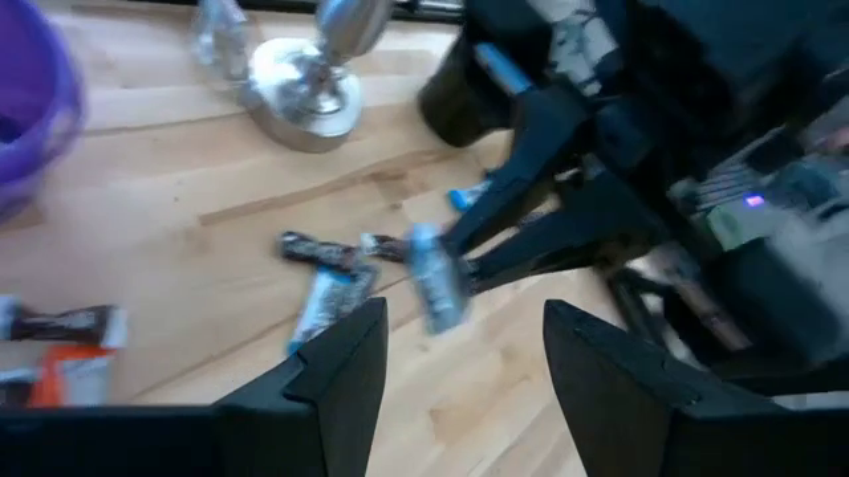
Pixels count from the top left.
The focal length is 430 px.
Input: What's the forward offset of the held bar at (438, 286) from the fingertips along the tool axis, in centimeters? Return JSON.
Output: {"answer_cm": 1.2}
